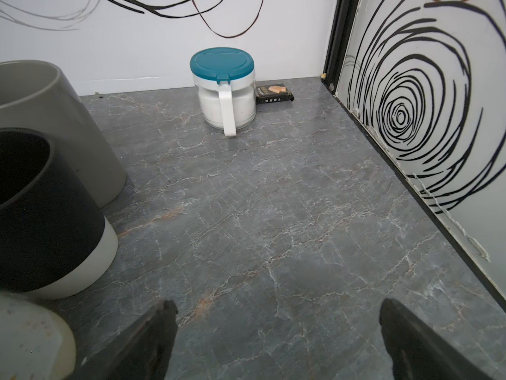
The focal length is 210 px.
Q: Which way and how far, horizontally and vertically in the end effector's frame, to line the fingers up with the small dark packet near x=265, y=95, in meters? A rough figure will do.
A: Left by 0.02 m / up by 0.06 m.
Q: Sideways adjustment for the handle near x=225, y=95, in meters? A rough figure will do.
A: Left by 0.06 m.
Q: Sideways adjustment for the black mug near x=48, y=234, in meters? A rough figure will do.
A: Left by 0.15 m.
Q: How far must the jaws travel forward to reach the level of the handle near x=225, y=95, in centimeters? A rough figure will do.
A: 22 cm.
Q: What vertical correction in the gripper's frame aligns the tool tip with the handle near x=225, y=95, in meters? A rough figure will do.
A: Up by 0.07 m.
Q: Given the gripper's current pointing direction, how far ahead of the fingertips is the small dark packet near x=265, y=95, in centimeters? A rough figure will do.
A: 33 cm.
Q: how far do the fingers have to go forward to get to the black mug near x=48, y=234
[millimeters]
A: 49 mm.
